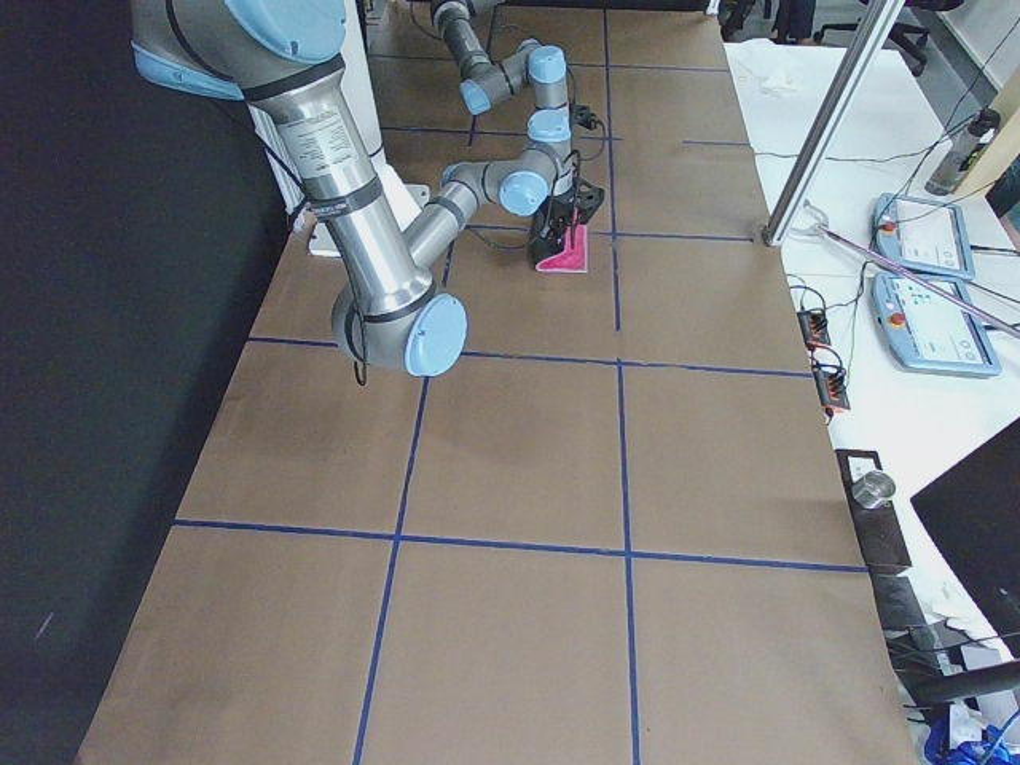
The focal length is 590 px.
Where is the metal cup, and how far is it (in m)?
(872, 490), 1.078 m
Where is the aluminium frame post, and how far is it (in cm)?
(875, 24), 101.6 cm
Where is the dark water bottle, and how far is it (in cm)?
(984, 125), 156.2 cm
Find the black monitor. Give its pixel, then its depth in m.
(972, 510), 0.879 m
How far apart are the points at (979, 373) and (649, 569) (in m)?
0.963
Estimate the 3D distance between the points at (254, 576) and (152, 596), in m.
0.160
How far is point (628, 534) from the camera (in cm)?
102.6
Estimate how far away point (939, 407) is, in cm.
129.5
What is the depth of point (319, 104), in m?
0.635
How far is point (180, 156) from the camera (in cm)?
110.6
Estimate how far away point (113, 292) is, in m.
0.954
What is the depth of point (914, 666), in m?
0.987
